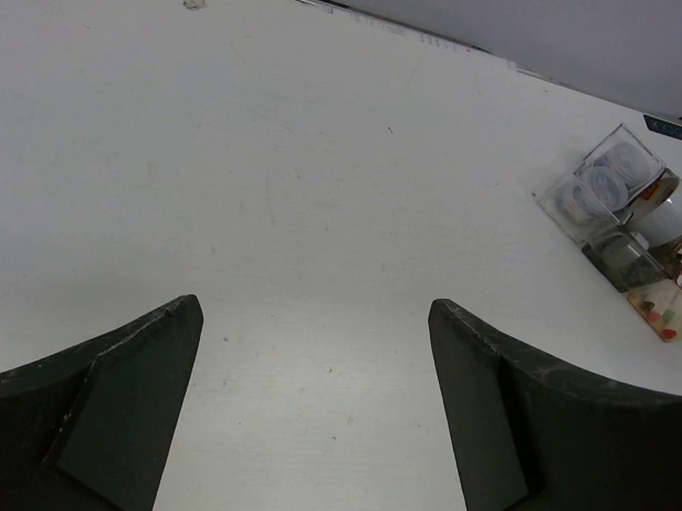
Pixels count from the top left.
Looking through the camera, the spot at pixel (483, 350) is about 10 centimetres away.
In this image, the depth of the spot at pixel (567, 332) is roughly 49 centimetres.
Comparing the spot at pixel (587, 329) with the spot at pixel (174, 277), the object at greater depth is the spot at pixel (587, 329).
